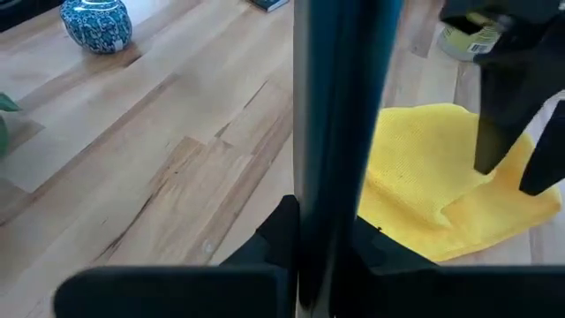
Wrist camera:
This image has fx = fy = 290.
I need the actual distance from pixel (206, 193) to pixel (243, 169), not the on-screen one. Use m. Tell me briefly.
Answer: Straight line: 0.040 meters.
Say how far pixel (504, 24) is from pixel (123, 213). Use m. Tell me briefly.
Answer: They're about 0.286 meters apart.
Could you estimate how far pixel (529, 245) is from the camera in m? Tell me briefly.
Answer: Its depth is about 0.264 meters.
Guess how far pixel (243, 169) is from the lens. Use m. Tell me briefly.
Answer: Estimated at 0.266 meters.
Is pixel (206, 193) located more distant from the camera compared to pixel (168, 78)?
Answer: no
Distance of pixel (282, 31) from the lens in m? Tell me briefly.
Answer: Close to 0.398 meters.
How far away does pixel (123, 213) sit from the point where this was shot in m? Tell me briefly.
Answer: 0.226 meters or so.
What's the depth to pixel (504, 24) in m? Tell me briefly.
Answer: It's roughly 0.157 meters from the lens.
